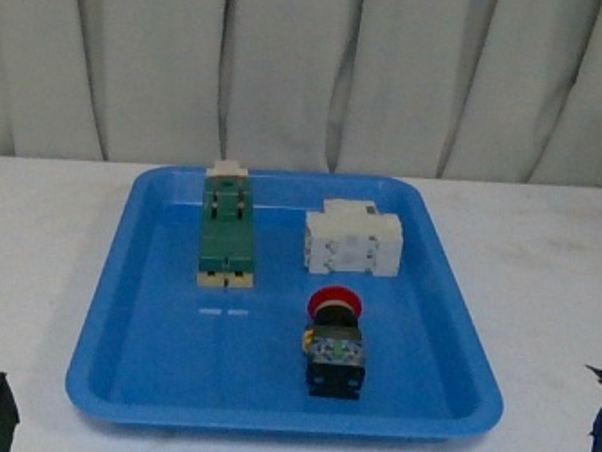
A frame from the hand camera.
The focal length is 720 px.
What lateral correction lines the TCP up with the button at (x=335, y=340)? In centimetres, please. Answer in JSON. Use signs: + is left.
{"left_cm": -5.9}

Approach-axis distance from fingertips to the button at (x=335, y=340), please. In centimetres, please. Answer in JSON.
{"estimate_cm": 28.8}

